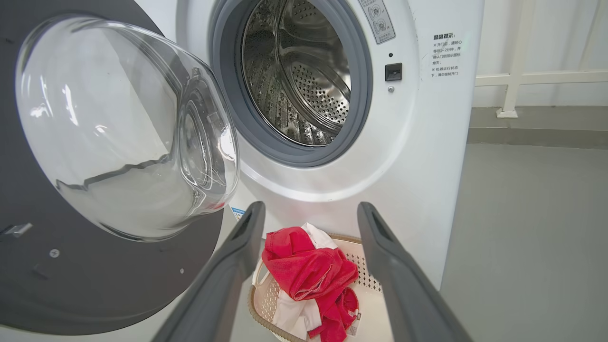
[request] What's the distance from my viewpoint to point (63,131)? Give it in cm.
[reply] Around 19.2 centimeters.
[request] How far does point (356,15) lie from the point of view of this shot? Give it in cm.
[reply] Around 29.7 centimeters.
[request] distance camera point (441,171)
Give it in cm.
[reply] Around 33.3 centimeters.
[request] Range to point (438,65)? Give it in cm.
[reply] Around 26.7 centimeters.
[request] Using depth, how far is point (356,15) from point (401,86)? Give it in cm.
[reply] Around 10.8 centimeters.
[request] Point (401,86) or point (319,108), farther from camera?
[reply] Point (319,108).
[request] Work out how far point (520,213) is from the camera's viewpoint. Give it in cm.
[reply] Around 61.2 centimeters.
